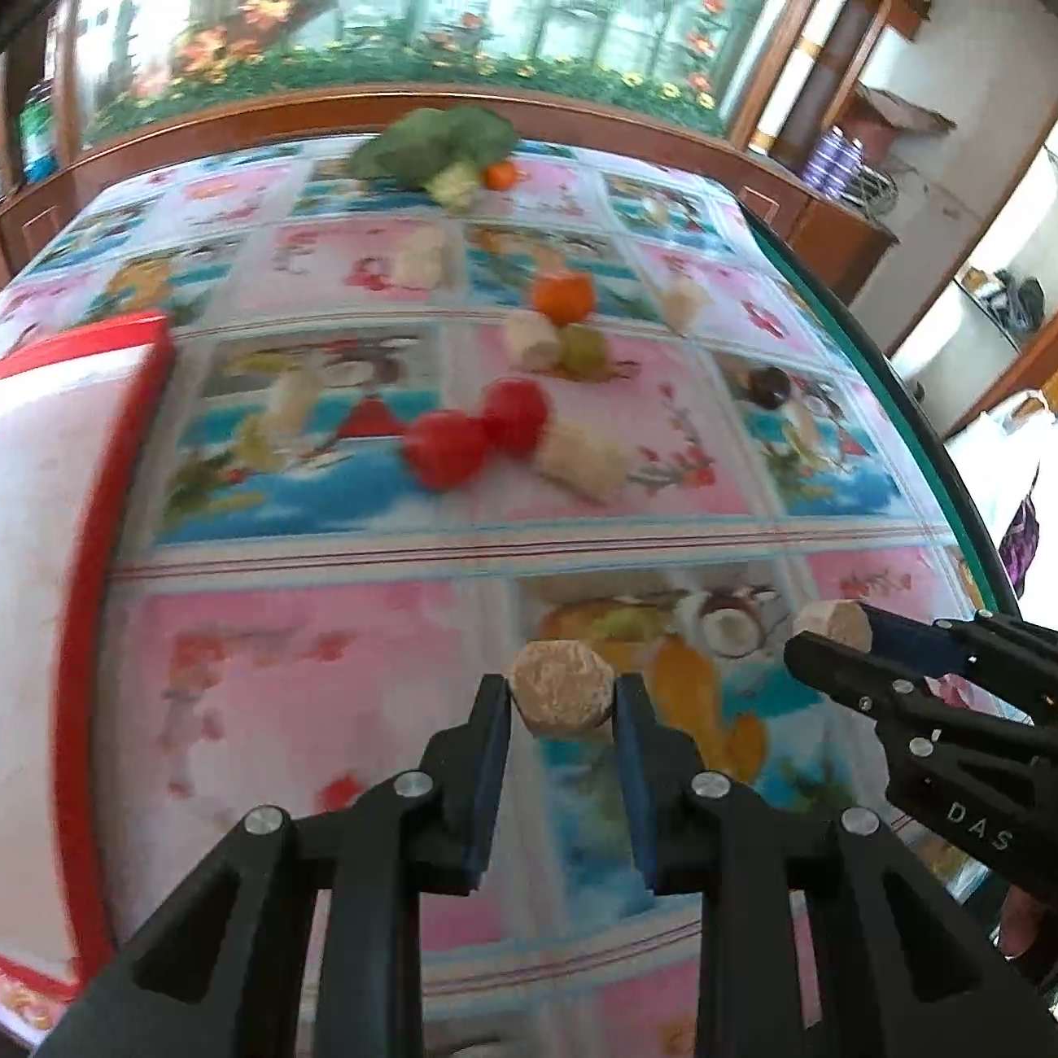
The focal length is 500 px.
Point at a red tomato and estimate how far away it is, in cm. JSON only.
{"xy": [445, 446], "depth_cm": 17.4}
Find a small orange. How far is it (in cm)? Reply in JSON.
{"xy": [563, 295], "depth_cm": 23.9}
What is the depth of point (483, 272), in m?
0.275
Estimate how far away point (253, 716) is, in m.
0.134
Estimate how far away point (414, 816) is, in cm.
7.3
